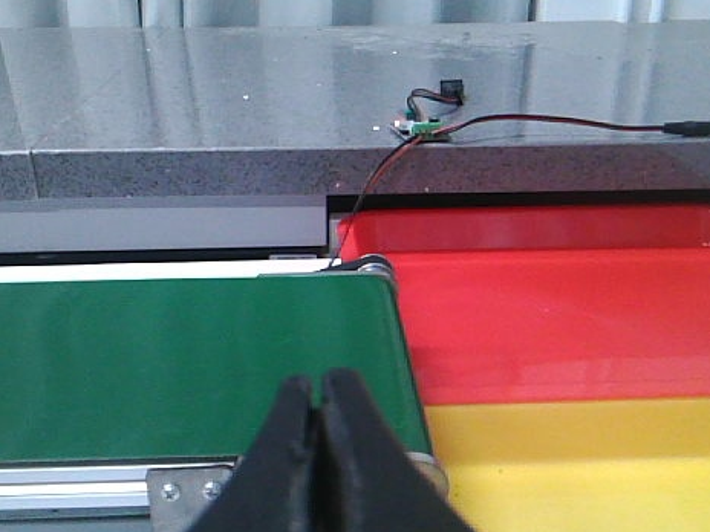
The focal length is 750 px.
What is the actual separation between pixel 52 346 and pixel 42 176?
0.239m

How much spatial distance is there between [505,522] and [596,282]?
0.263 m

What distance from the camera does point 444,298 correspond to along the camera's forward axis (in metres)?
0.549

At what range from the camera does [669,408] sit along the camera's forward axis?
1.294ft

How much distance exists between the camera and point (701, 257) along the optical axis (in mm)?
613

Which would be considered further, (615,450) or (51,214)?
(51,214)

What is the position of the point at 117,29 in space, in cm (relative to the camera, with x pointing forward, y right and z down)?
(103.5, -33.6, -33.3)

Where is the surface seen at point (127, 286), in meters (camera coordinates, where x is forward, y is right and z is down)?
(0.411, -0.125, 0.011)

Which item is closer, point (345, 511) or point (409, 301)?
point (345, 511)

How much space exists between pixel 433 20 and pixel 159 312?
2.917 feet

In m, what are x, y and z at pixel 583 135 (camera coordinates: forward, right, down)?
(0.587, 0.175, -0.101)

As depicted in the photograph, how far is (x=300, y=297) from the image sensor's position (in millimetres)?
406

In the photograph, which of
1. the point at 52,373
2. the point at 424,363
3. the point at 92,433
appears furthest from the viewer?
the point at 424,363

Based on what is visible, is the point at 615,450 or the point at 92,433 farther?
the point at 615,450

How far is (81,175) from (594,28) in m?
0.780

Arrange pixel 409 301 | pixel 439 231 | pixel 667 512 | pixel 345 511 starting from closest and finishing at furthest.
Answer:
pixel 345 511 → pixel 667 512 → pixel 409 301 → pixel 439 231

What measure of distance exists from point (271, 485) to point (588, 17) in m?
1.189

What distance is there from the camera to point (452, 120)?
63.0cm

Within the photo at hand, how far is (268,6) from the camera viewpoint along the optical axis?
1157 millimetres

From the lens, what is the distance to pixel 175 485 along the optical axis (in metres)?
0.294

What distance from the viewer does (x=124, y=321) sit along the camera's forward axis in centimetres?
38.1

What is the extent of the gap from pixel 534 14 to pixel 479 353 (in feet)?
2.716

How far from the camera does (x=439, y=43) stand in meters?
0.953
